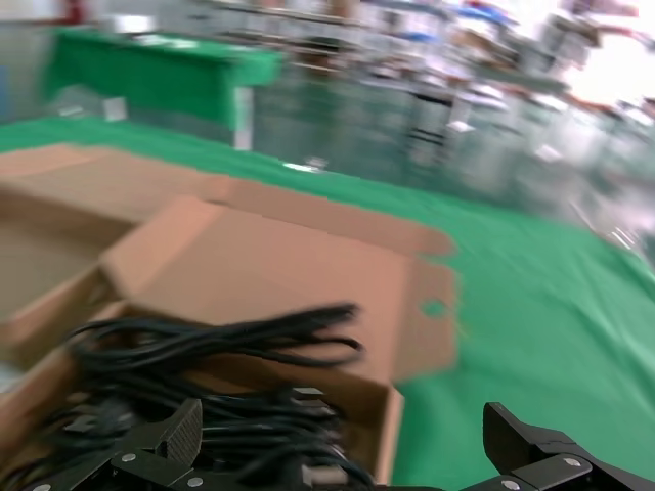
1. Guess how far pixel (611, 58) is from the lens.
About 3.60 m.
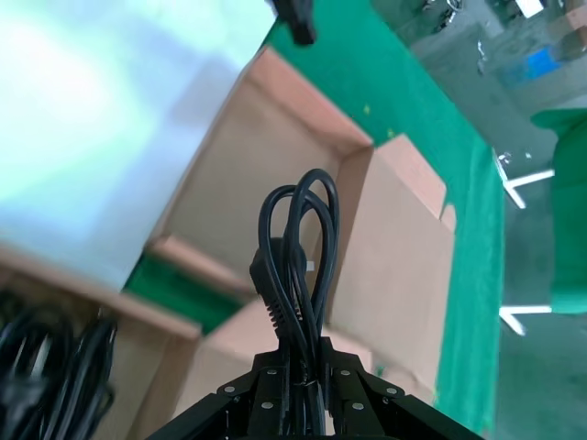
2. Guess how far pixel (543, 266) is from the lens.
About 2.56 m.
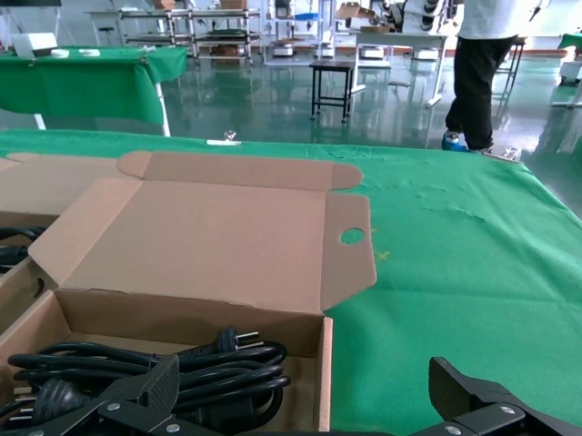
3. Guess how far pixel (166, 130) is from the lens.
About 2.16 m.
